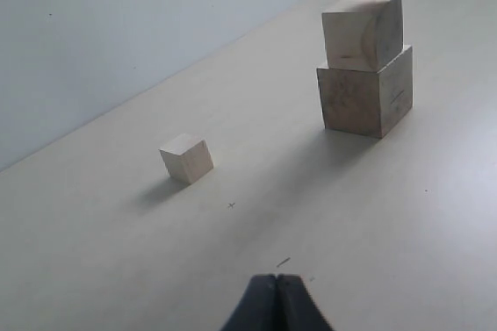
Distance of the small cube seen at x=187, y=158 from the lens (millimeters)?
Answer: 463 millimeters.
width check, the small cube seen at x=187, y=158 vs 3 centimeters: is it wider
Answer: Yes.
